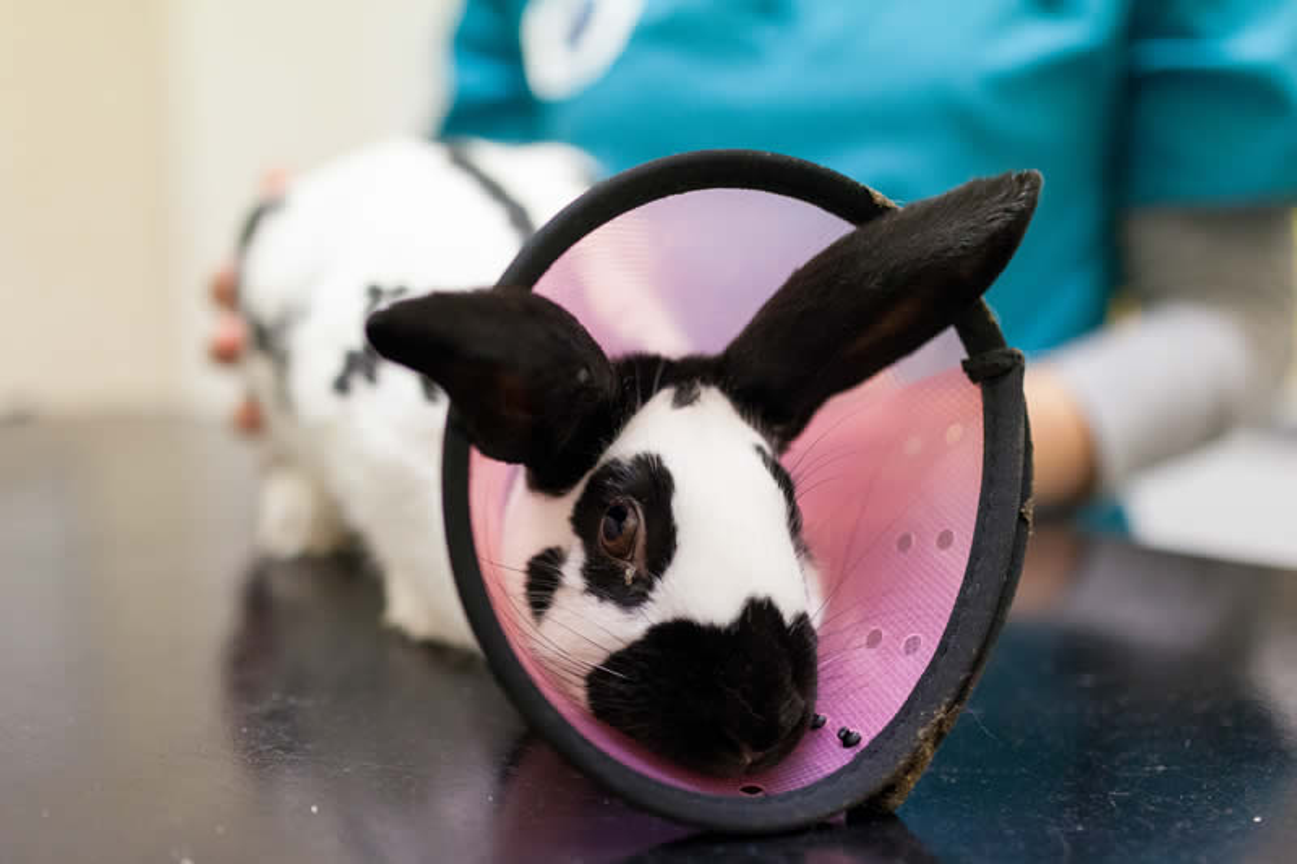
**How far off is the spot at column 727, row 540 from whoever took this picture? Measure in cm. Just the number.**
52.9

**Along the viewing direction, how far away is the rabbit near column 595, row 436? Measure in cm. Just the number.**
56.2

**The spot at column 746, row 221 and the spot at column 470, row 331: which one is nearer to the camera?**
spot at column 470, row 331

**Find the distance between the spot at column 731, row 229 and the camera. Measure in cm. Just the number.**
58.2

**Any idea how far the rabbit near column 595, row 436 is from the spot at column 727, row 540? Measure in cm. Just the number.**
6.1

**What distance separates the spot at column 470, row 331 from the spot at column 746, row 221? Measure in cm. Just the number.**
13.2

